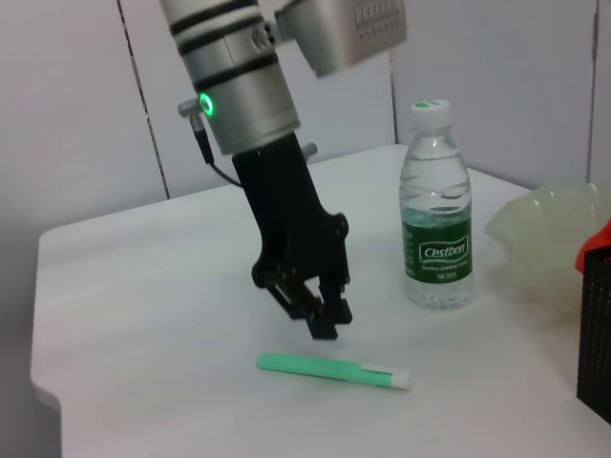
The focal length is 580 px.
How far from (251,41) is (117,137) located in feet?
1.864

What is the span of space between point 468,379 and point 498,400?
29mm

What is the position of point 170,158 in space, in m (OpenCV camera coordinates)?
(-0.218, -0.110, 0.891)

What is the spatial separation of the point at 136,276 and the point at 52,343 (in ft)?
0.427

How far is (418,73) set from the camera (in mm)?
903

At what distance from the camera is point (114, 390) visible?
470 millimetres

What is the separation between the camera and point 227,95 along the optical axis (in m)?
0.347

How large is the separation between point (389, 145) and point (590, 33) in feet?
1.447

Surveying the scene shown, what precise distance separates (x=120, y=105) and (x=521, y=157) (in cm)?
55.9

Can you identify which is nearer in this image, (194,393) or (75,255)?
(194,393)

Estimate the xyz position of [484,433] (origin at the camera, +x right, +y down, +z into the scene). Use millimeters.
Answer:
(112, 132, 377)

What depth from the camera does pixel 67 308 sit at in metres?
0.609

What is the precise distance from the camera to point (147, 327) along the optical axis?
1.809 feet

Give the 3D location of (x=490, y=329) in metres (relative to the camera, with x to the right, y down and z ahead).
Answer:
(0.147, 0.082, 0.481)

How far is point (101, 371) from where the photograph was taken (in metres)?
0.496

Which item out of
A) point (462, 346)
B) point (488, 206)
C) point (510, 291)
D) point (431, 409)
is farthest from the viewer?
point (488, 206)

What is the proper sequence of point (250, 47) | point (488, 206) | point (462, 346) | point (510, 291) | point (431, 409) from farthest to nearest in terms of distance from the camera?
point (488, 206), point (510, 291), point (462, 346), point (431, 409), point (250, 47)

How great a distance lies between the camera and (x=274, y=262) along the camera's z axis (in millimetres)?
379

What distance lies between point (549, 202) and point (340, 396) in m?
0.299

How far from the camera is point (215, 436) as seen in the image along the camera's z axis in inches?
15.99

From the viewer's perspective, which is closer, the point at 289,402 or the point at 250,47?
the point at 250,47

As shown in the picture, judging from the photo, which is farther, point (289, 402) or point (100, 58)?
point (100, 58)

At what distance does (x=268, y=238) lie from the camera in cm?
38.4
